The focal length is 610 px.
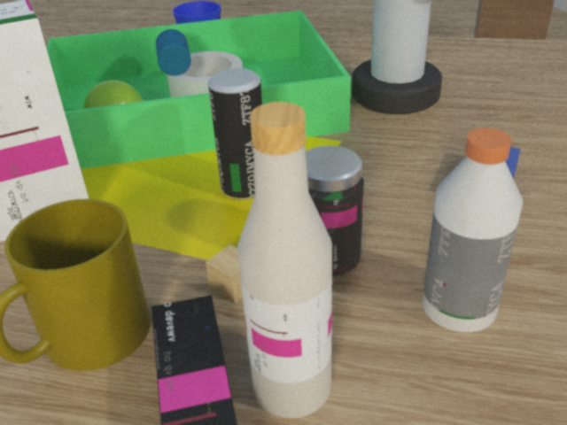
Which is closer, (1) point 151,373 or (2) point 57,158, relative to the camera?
(1) point 151,373

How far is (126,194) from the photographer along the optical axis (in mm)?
689

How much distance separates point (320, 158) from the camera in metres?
0.524

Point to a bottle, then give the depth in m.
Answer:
[285, 271], 0.363 m

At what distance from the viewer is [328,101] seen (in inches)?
29.68

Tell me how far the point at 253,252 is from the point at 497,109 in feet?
1.859

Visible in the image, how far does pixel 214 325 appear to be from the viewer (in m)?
0.472

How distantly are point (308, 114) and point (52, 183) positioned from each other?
31.4 centimetres

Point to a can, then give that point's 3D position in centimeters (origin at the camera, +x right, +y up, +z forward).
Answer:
(235, 128), at (-4.9, 8.4, 61.4)

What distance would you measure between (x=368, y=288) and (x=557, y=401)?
17.7 centimetres

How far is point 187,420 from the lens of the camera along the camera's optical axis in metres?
0.404

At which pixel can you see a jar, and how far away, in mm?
(338, 201), 509 mm

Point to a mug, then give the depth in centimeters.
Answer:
(83,297), 44.5 centimeters

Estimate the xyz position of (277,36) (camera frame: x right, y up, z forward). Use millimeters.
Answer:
(-9, 276, 957)

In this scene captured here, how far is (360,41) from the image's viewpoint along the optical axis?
1035 millimetres

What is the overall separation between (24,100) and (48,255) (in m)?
0.156

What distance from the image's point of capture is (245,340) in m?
0.508

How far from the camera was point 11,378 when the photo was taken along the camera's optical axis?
1.594 feet

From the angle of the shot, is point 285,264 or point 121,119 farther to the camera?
point 121,119

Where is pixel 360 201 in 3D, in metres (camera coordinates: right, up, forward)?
(0.066, 0.010, 0.526)

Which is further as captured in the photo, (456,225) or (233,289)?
(233,289)
